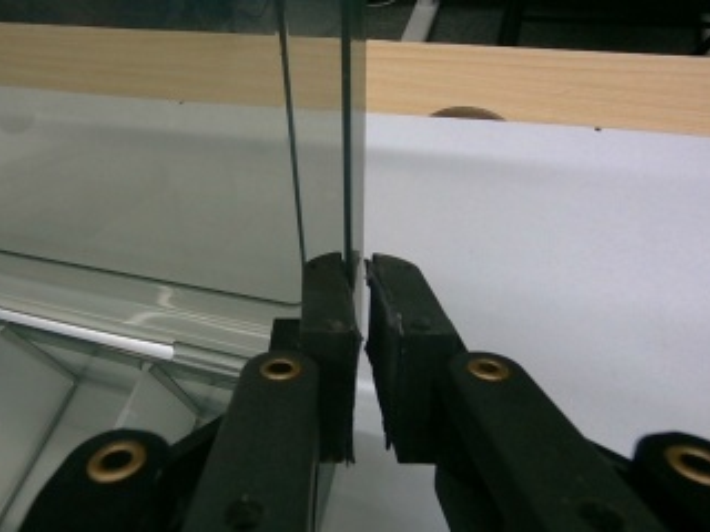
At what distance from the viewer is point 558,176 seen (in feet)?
0.655

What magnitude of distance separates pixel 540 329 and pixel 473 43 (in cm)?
139.8

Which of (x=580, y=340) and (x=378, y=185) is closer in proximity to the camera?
(x=580, y=340)

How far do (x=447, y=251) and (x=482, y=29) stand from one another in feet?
4.708

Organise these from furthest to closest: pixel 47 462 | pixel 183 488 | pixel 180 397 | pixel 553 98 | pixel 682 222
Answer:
pixel 553 98 > pixel 682 222 > pixel 47 462 > pixel 180 397 > pixel 183 488

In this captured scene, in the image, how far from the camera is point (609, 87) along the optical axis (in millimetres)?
270

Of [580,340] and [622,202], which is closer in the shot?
[580,340]

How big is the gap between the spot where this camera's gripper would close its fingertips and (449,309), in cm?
6.7

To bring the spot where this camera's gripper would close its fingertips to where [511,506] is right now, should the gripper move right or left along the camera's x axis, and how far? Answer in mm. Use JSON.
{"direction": "right", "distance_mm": 16}

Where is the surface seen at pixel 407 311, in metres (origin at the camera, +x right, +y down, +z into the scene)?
(0.009, 0.008, 0.082)

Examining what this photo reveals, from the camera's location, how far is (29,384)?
0.458 ft

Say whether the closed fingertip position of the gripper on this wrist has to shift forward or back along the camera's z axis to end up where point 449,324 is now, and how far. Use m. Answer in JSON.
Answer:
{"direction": "back", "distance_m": 0.034}

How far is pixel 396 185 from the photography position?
8.04 inches

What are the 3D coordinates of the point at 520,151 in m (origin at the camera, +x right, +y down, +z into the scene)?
(0.069, -0.048, 0.208)

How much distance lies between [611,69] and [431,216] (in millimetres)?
166

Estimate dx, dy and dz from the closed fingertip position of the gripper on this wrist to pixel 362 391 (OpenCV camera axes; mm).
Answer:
(3, 33, 40)

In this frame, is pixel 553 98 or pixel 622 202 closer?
pixel 622 202

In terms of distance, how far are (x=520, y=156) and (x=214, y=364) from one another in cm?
15.3

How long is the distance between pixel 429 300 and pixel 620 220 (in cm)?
13.3

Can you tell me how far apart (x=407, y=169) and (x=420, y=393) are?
0.145 meters

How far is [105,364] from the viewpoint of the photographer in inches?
6.43

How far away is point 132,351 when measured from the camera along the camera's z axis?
122mm

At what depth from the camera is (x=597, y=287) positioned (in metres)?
0.171

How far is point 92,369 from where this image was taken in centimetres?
16.2

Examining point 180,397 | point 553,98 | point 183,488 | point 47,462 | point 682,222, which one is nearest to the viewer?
point 183,488

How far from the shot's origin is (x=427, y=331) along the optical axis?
7.6cm

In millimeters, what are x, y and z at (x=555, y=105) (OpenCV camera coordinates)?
(106, -86, 264)
